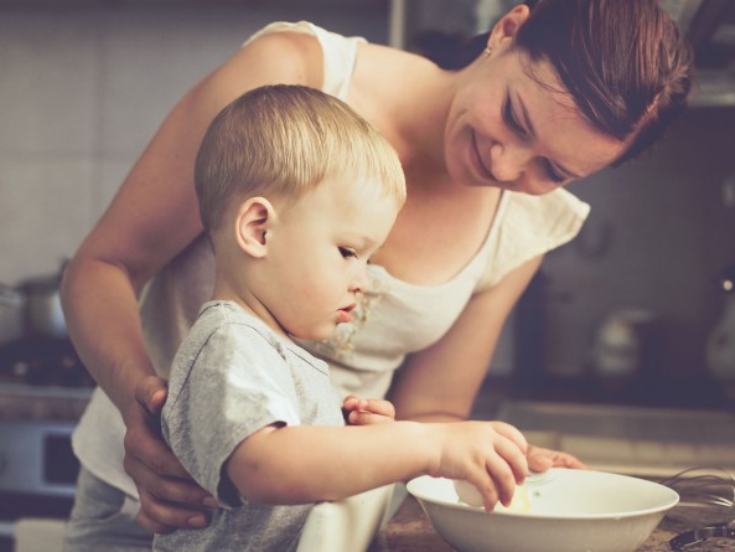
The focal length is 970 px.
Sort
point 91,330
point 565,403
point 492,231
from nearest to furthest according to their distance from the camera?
point 91,330 → point 492,231 → point 565,403

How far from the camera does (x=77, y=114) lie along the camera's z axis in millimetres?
2579

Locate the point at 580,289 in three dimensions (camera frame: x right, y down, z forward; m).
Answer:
(0.52, 0.03, 2.35)

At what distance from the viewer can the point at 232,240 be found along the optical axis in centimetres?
77

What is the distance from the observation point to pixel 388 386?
1293mm

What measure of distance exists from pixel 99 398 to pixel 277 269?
1.64 ft

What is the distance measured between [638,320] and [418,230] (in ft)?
3.99

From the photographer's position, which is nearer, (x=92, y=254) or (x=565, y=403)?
(x=92, y=254)

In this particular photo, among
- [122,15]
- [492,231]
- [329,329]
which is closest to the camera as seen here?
[329,329]

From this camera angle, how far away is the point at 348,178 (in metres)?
0.75

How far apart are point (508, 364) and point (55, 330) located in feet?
3.58

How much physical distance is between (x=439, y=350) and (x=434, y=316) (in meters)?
0.14

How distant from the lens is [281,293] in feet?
2.48

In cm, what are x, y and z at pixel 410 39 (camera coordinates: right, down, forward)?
(9, -51, 209)

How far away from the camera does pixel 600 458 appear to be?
1657mm

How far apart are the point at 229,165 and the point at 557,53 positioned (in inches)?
14.1

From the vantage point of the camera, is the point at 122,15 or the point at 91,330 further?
the point at 122,15

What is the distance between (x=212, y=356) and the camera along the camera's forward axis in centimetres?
69

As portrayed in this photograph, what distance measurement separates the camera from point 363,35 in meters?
2.45

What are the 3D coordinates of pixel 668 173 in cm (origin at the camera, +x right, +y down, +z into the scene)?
(73, -25, 232)

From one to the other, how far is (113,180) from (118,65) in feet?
0.99

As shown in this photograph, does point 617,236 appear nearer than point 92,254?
No

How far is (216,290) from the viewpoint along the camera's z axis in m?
0.80
